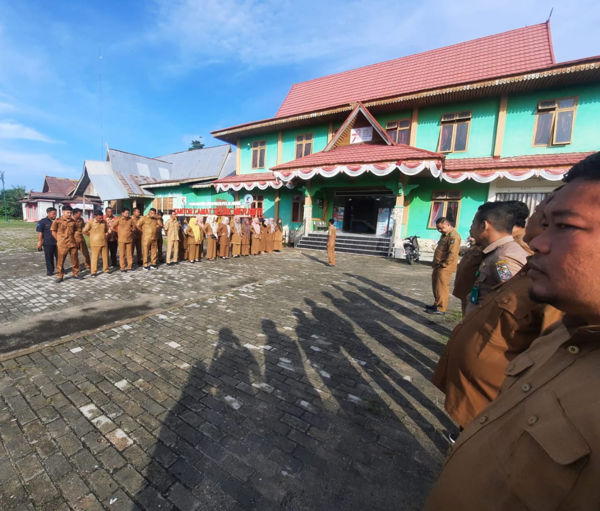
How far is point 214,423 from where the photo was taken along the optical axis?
2.28 m

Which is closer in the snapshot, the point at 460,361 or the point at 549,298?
the point at 549,298

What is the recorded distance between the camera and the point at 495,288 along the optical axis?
192 cm

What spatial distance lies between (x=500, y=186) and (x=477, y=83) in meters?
4.33

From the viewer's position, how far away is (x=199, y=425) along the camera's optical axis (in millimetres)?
2252

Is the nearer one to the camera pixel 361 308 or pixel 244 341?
pixel 244 341

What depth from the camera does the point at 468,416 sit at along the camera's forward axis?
1776mm

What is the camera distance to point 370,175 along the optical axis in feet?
46.8

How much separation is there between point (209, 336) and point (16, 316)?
3251 mm

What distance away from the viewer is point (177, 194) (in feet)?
75.0

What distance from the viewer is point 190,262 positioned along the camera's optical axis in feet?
32.6

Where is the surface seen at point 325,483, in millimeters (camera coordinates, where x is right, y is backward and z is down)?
(163, -1803, 1452)

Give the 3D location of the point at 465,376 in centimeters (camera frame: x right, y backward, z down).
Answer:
(106, -181, 77)

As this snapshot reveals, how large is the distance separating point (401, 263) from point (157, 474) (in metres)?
11.2

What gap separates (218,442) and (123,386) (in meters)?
1.28

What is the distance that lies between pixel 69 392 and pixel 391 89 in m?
17.5

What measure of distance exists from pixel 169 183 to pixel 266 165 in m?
9.20

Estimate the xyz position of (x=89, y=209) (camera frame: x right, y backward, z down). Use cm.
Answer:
(-2554, -3428, -557)

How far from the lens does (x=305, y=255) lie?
41.4 feet

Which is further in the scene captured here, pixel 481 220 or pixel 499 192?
pixel 499 192

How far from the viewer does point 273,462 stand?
195 centimetres

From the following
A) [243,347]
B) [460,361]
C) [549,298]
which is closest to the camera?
[549,298]

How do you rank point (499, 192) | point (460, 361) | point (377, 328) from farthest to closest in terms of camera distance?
1. point (499, 192)
2. point (377, 328)
3. point (460, 361)
